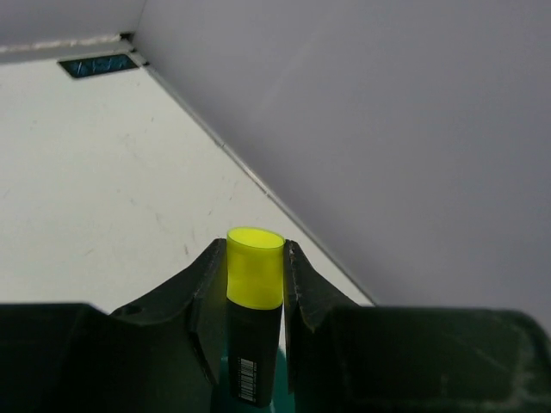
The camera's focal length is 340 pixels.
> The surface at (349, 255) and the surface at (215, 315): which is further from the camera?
surface at (349, 255)
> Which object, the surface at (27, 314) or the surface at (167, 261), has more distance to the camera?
surface at (167, 261)
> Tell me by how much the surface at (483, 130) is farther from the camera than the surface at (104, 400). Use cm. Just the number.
34
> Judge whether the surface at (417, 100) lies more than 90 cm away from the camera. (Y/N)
N
